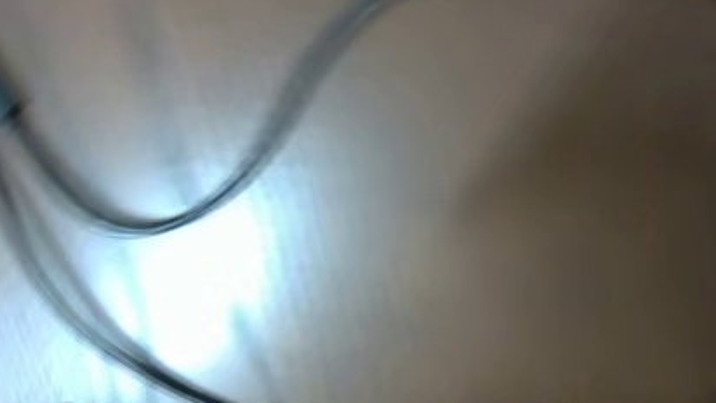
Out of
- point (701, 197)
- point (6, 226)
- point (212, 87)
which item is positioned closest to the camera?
point (701, 197)

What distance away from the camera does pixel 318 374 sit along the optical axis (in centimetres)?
22.5

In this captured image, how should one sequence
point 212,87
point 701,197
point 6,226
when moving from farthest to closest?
point 6,226 → point 212,87 → point 701,197

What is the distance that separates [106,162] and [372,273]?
0.385 ft

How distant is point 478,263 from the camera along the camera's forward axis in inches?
8.17

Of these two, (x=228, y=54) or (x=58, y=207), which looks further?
(x=58, y=207)

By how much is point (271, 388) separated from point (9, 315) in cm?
12.9

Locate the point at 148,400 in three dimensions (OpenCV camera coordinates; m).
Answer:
(-0.094, 0.089, 0.241)

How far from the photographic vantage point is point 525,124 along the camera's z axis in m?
0.198

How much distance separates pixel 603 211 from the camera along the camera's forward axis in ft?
0.650

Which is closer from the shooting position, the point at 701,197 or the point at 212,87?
the point at 701,197

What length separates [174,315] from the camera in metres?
0.232

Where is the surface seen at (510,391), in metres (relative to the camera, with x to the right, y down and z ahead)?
(0.057, 0.072, 0.213)

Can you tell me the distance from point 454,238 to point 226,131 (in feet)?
0.310

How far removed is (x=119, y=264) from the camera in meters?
0.233

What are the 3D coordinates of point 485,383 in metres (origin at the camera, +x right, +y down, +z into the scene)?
(0.048, 0.069, 0.214)

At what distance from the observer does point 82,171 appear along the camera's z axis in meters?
0.228

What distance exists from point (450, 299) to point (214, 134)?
109mm

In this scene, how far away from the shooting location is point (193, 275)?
0.746 feet

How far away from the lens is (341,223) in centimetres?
21.4

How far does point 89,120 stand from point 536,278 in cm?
18.4

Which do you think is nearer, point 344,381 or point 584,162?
point 584,162

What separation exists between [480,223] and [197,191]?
109 mm
